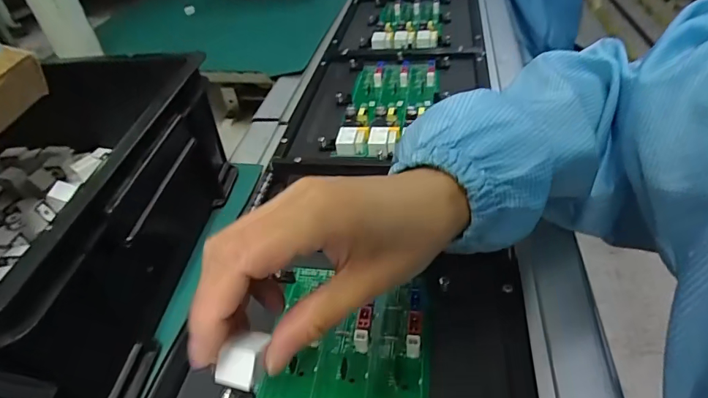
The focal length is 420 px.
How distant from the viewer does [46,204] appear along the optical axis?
346 mm

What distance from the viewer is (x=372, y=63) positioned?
62.2 centimetres

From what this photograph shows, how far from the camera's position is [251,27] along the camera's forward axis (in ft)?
3.834

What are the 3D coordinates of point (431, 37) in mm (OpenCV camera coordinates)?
(123, -254, 669)

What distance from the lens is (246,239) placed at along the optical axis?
154mm

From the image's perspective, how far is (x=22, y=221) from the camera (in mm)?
347

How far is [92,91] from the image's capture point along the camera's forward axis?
1.173 ft

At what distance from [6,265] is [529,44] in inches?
45.84

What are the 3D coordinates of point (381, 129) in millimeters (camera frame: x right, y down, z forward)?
(30, -75, 457)

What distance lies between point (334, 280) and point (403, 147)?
0.106m

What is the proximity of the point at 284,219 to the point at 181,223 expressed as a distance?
0.831ft

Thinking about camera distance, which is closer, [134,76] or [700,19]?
[700,19]

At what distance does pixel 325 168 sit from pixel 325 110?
9.00 inches

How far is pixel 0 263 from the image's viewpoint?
0.313 metres

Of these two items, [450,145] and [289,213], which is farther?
[450,145]

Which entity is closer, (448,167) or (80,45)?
(448,167)

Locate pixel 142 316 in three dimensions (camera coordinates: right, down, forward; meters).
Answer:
(-0.174, 0.097, 0.350)

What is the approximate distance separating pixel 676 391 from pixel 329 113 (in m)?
0.521

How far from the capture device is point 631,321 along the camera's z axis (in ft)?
3.501

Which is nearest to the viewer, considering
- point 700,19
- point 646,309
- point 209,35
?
point 700,19

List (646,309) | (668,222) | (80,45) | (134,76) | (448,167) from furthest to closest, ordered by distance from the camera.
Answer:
1. (646,309)
2. (80,45)
3. (134,76)
4. (668,222)
5. (448,167)

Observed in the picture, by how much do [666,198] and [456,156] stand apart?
0.128 meters

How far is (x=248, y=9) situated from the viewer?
1078mm
